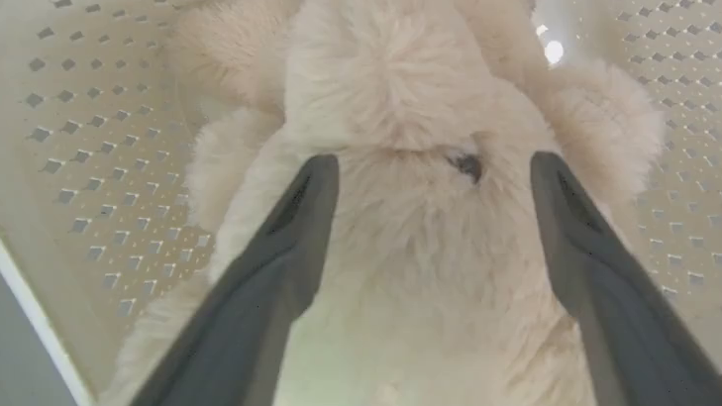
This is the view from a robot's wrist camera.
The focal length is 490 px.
Input: the depth at pixel x=590, y=245? No need to be exact. Say it as you would aloud.
Output: Eight centimetres
Input: Based on this photo, what's the distance between the basket at pixel x=113, y=43 and pixel x=81, y=265? No need to be exact. Say it as you would aloud.
Output: Nine centimetres
Input: How far back from the lens is the basket at pixel x=113, y=43? No need to be exact. Say it as you would aloud.
Output: Twenty-two centimetres
Input: Is pixel x=62, y=318 in excess of 30 centimetres from the lens? Write 1 for yes and 0 for no.
Output: 0
Input: Say how far pixel x=121, y=239 is from pixel x=163, y=82. No need to be exact. Say it as you would aloud.
Output: Eight centimetres
Input: what depth is pixel x=103, y=126 at
No need to be exact. Say it as you would aloud.
Output: Twenty-three centimetres
Input: Which is nearer to the camera, would you say: pixel x=163, y=82 or pixel x=81, y=265?
Output: Pixel x=81, y=265
